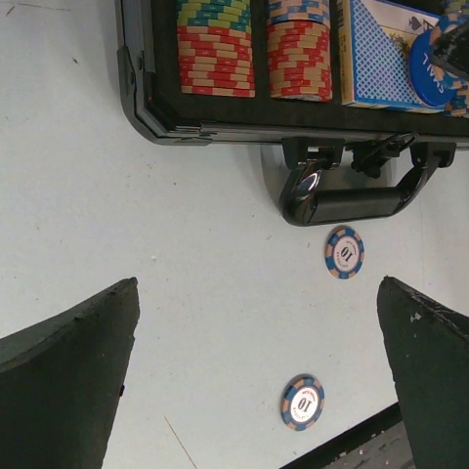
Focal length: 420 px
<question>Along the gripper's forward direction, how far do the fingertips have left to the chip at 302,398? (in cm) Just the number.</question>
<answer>2.8</answer>
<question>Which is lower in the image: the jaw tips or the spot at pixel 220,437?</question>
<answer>the spot at pixel 220,437</answer>
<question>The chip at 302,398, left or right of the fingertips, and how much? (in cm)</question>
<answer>right: 3.3</answer>
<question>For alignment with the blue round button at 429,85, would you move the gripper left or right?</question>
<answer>right</answer>
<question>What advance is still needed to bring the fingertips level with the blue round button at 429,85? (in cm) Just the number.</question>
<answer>17.2</answer>
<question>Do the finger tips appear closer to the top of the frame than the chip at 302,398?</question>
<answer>yes</answer>
